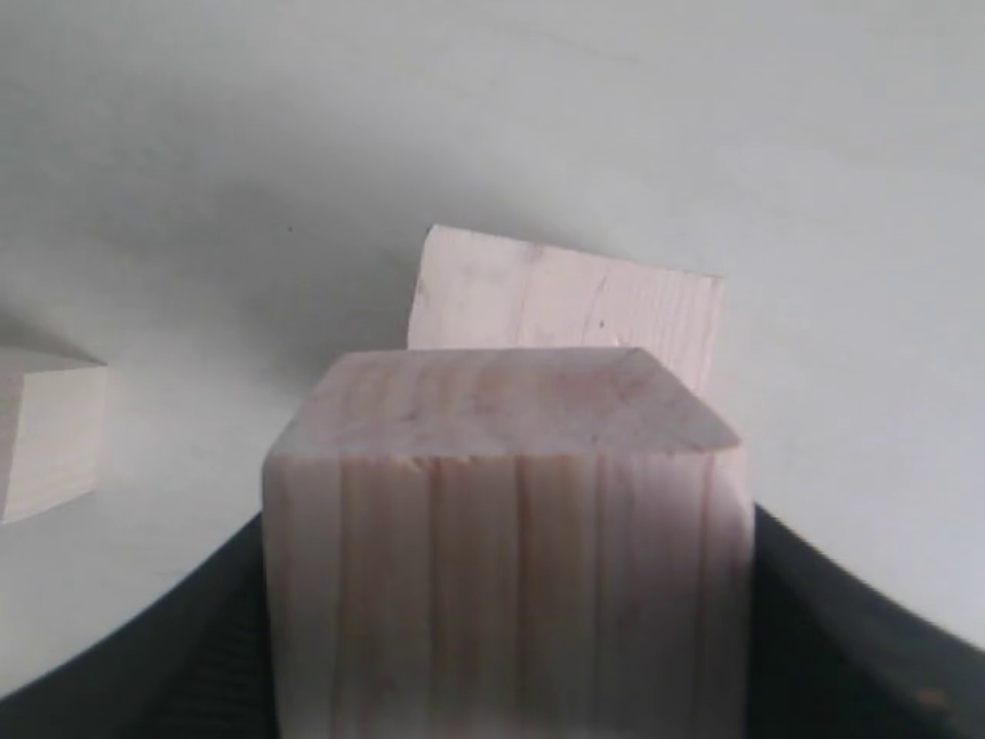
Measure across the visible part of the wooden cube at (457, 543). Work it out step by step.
True size ~ 5.8 cm
Endpoints: (265, 543), (751, 543)
Apparent size = 751 - 265 = 486 px
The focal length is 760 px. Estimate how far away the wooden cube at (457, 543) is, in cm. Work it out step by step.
Depth = focal length * true size / apparent size = 760 * 5.8 / 486 = 9.1 cm
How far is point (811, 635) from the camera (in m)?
0.078
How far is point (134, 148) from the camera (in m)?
0.278
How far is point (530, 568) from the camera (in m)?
0.090
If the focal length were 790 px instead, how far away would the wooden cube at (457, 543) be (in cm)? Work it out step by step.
Depth = focal length * true size / apparent size = 790 * 5.8 / 486 = 9.4 cm
